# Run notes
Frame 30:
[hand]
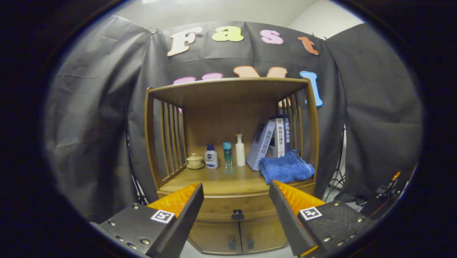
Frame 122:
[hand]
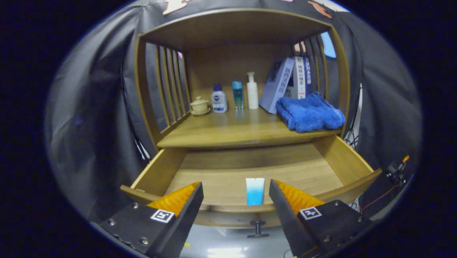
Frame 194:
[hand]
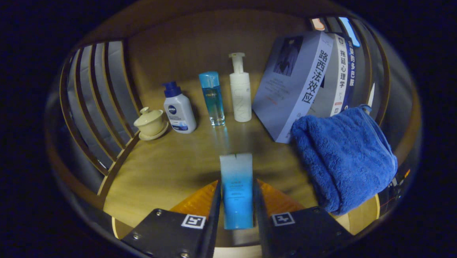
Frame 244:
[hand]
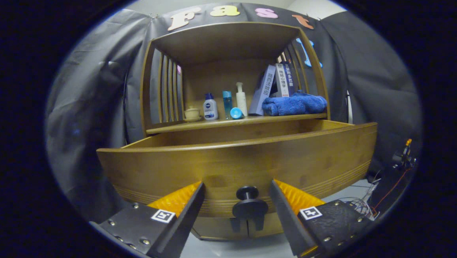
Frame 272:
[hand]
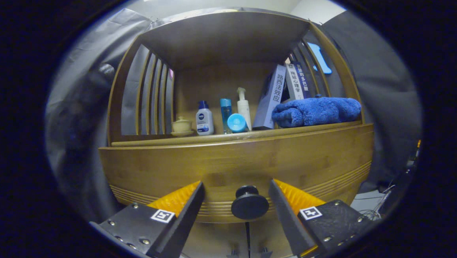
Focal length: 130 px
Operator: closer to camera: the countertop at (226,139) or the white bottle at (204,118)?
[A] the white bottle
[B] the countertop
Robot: [B] the countertop
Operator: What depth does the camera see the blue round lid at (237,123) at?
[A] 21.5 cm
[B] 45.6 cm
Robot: [A] 21.5 cm
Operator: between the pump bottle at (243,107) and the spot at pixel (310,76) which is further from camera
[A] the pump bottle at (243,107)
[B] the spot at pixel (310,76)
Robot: [A] the pump bottle at (243,107)
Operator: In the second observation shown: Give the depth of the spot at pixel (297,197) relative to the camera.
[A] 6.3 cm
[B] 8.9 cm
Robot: [B] 8.9 cm
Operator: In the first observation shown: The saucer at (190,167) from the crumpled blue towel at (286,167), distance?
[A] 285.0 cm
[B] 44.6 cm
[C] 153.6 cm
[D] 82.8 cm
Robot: [B] 44.6 cm
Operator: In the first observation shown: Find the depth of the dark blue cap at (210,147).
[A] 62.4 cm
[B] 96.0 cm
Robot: [A] 62.4 cm
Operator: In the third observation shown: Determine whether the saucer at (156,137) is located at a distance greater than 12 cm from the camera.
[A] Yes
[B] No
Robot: [A] Yes
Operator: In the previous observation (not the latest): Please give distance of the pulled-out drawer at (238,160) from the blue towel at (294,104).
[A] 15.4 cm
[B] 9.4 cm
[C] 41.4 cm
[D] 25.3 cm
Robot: [D] 25.3 cm
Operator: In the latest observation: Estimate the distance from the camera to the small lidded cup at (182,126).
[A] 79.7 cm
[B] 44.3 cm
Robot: [B] 44.3 cm
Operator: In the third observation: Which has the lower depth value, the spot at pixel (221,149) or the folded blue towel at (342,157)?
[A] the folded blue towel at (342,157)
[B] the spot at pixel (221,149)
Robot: [A] the folded blue towel at (342,157)
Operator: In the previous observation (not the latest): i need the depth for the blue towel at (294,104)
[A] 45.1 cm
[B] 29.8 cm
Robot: [B] 29.8 cm
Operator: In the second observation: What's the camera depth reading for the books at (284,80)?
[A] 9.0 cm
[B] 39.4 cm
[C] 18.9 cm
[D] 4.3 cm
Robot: [B] 39.4 cm
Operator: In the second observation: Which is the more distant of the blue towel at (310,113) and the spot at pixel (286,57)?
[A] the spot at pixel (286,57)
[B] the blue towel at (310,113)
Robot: [A] the spot at pixel (286,57)
